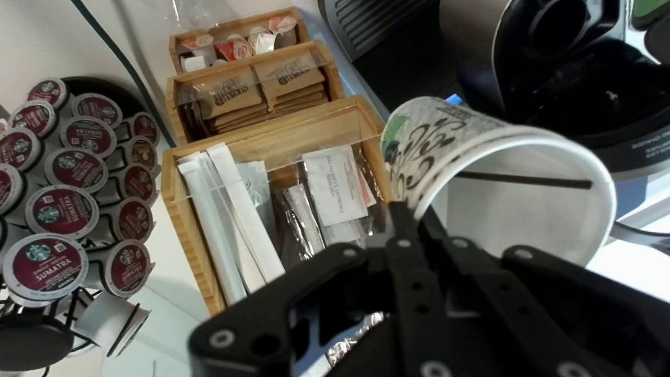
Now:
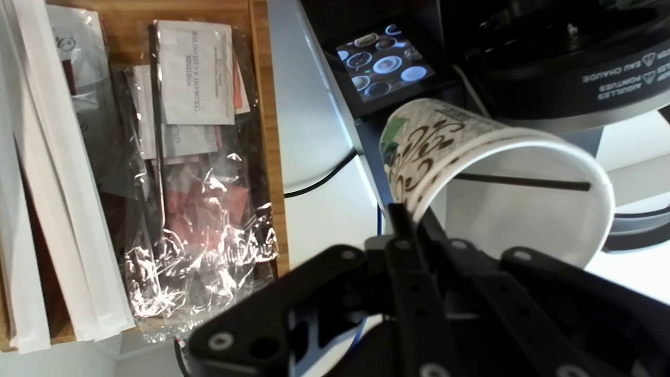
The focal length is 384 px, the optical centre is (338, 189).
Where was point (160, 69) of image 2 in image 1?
[311, 189]
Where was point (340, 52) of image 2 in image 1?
hidden
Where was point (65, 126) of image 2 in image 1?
[264, 246]
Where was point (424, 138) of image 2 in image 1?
moved
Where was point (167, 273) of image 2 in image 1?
hidden
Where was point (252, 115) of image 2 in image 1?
[378, 205]
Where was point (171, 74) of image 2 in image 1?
[320, 191]
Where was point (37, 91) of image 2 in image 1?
[244, 227]
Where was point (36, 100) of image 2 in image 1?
[243, 233]
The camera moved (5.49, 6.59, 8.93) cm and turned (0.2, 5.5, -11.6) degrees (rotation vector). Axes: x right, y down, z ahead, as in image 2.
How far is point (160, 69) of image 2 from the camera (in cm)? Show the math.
In image 1: (311, 189)
Lens distortion: small
With the camera's turn undone = (311, 189) rotated by (-0.2, -5.5, 11.6) degrees = (274, 181)
Parallax in x = 274 − 160 = 114 px
Pixels from centre = 274 − 338 = -64 px
Depth = (focal length × move right − pixels from centre × move ahead) / parallax = (384 × 5.49 − (-64) × 8.93) / 114 = (2108.16 − (-571.52)) / 114 = 2679.68 / 114 = 23.5 cm
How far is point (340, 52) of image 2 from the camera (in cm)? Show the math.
In image 1: hidden, so can't triangulate
Depth by eye ≈ 33.4 cm
